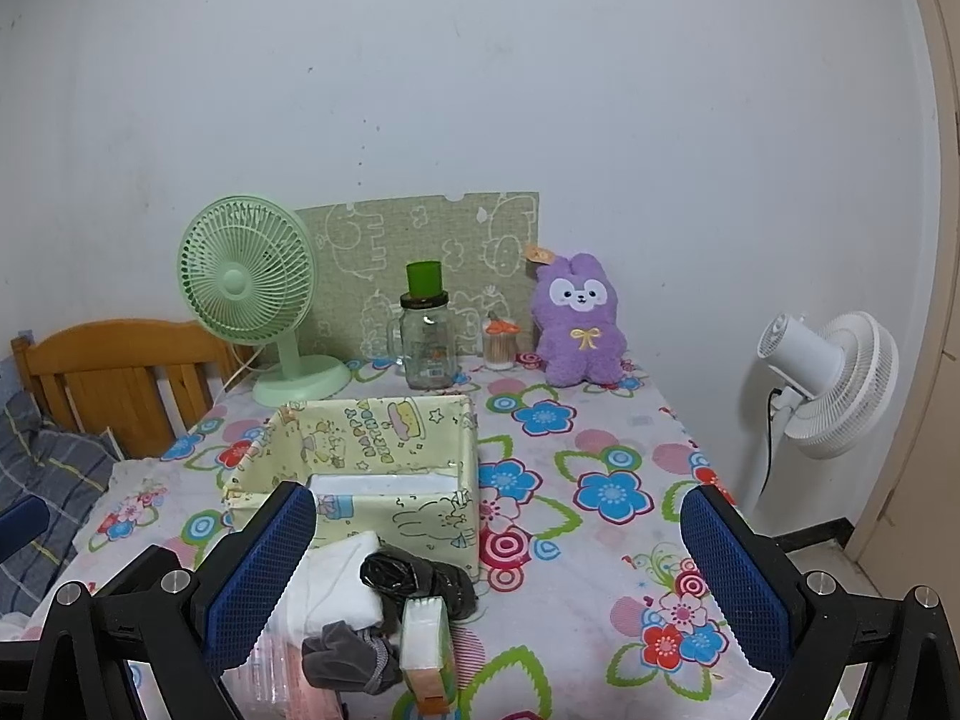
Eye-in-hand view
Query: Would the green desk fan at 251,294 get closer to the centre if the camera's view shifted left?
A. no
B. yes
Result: B.
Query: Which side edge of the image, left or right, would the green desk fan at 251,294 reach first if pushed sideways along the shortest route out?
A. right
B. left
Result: B.
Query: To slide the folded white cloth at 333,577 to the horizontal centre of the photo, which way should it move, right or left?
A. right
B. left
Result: A.
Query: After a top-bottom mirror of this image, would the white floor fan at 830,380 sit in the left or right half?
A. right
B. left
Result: A.
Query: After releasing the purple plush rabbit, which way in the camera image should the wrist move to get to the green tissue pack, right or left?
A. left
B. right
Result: A.
